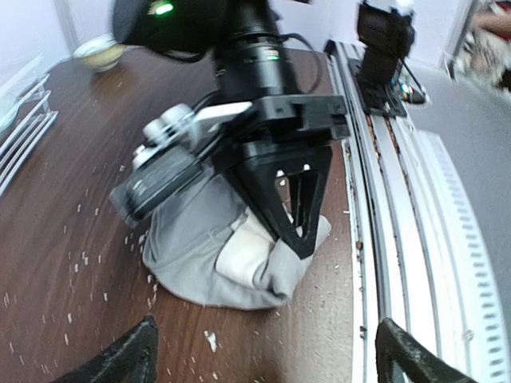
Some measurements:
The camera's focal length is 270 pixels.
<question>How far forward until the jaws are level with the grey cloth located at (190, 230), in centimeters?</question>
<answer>11.7 cm along the approach axis.</answer>
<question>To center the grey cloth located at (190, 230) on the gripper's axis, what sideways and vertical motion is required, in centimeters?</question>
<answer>In gripper coordinates, pointing the fingers straight at the grey cloth located at (190, 230) calls for a shift of 6.2 cm left and 2.6 cm down.</answer>
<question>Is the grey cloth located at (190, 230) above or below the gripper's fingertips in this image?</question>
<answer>The grey cloth located at (190, 230) appears above the gripper's fingertips in the image.</answer>
